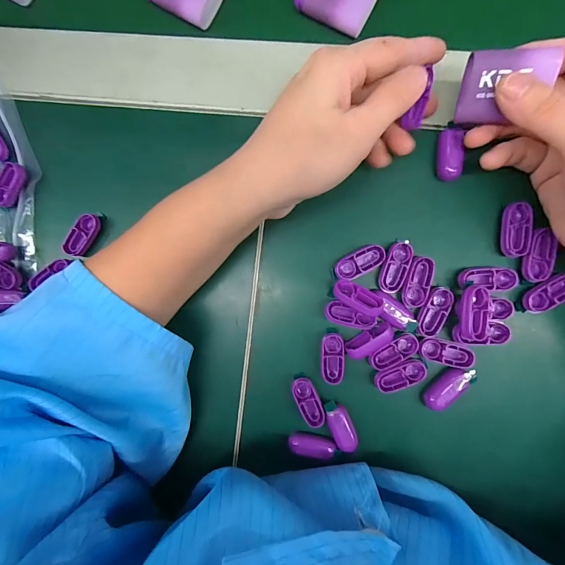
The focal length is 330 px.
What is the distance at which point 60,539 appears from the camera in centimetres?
14.1

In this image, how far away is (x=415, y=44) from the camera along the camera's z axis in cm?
18.5

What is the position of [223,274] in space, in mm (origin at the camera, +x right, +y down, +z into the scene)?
(-42, -5, 236)

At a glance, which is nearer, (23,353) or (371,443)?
(23,353)

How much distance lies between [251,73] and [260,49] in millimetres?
16

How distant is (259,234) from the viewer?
0.776 feet

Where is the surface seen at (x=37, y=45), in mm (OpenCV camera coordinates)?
(-166, -159, 222)

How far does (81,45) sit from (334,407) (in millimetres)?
305

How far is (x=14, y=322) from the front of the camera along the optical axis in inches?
6.94

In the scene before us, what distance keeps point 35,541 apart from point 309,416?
6.13 inches

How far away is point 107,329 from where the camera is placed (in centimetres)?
17.7

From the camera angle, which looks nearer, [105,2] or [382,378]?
[382,378]

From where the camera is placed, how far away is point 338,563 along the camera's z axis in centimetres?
14.3

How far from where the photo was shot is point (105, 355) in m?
0.180

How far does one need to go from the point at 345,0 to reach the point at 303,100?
4.66 inches

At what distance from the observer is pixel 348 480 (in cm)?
20.4

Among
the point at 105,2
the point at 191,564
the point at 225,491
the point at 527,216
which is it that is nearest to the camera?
the point at 191,564

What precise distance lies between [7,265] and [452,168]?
1.049ft

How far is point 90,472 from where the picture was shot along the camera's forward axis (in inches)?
6.75

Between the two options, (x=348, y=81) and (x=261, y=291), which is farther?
(x=261, y=291)

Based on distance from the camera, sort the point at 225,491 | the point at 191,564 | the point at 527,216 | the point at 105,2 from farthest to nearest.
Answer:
the point at 105,2, the point at 527,216, the point at 225,491, the point at 191,564

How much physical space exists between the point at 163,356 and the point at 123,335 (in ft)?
0.088

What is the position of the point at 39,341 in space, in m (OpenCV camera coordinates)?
(-0.128, 0.031, 0.170)
